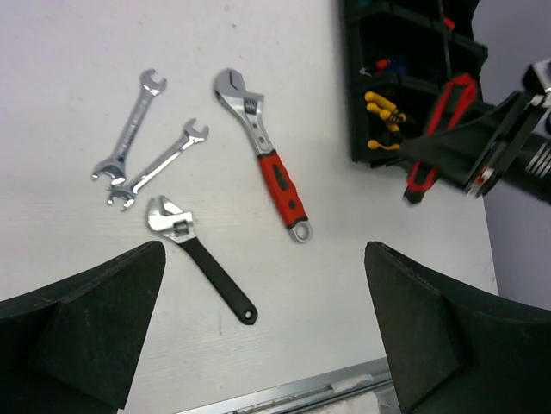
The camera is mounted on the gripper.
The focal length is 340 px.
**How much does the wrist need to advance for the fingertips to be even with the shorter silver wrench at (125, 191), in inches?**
Approx. 6.7 inches

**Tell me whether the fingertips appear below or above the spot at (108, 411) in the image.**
Above

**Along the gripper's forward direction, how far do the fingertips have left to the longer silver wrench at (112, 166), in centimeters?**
Approx. 18.9 centimeters

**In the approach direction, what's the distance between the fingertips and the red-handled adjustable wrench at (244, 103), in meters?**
Approx. 0.313 meters

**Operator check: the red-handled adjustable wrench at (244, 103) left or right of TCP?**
Left

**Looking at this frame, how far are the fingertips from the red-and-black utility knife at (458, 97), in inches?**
Approx. 12.9 inches

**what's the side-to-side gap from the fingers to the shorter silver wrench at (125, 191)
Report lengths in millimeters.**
Left 162 millimeters

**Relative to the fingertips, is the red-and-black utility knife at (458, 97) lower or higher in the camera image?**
Higher

